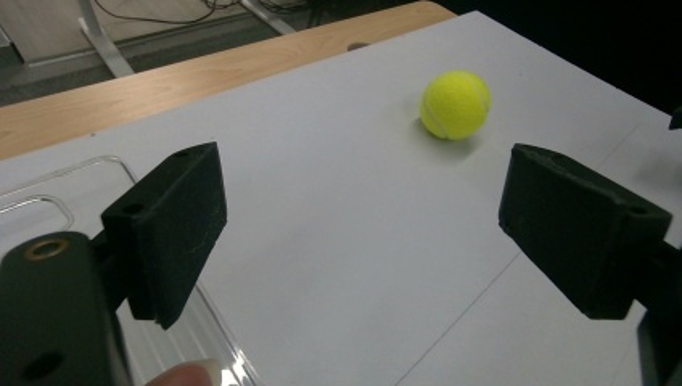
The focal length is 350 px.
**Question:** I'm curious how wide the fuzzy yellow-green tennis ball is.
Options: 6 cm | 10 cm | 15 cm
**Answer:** 6 cm

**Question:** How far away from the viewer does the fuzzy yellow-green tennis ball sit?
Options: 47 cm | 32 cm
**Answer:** 32 cm

